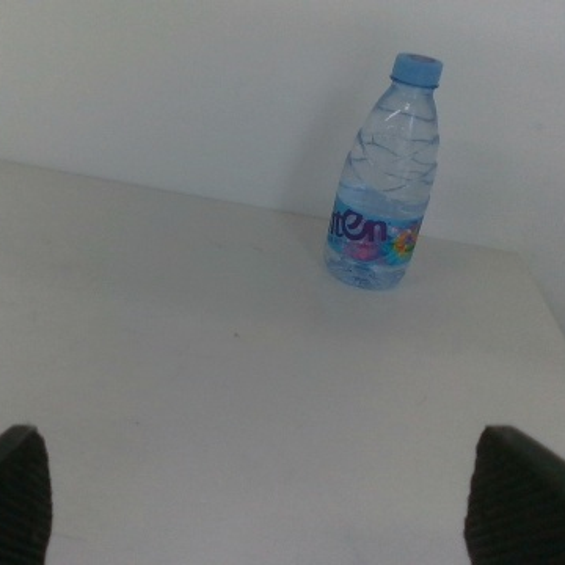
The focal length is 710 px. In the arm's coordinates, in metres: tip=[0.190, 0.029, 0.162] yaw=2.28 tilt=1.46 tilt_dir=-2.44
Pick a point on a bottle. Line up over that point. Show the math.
Bottle: at (386, 179)
Going straight down, the gripper lands: below the image
Error right in the image: about 0.112 m
Error up in the image: about 0.387 m
Image right, in the arm's axes = (cos(yaw), sin(yaw)) = (cos(2.28), sin(2.28)) = (-0.651, 0.759)
Image up, in the arm's axes = (-sin(yaw), cos(yaw)) = (-0.759, -0.651)
Move = error right * image right + error up * image up = 0.112 * (-0.651, 0.759) + 0.387 * (-0.759, -0.651) = (-0.367, -0.167) m
Goal = tip + move = (0.190, 0.029) + (-0.367, -0.167) = (-0.177, -0.138) m
Length of the move = sqrt((-0.367)^2 + (-0.167)^2) = 0.403 m
Lined up already (within 0.02 m)? 0.403 >= 0.02, so no
